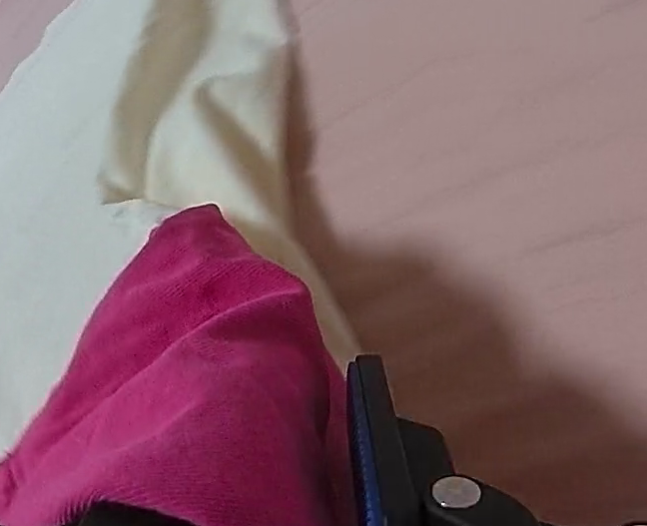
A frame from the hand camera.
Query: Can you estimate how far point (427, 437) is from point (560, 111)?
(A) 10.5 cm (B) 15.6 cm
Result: (A)
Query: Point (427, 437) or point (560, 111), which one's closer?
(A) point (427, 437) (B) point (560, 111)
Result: (A)
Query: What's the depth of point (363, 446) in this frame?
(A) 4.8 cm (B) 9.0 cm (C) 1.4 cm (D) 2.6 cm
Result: (B)
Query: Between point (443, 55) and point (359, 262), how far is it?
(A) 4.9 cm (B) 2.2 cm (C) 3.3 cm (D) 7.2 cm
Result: (D)
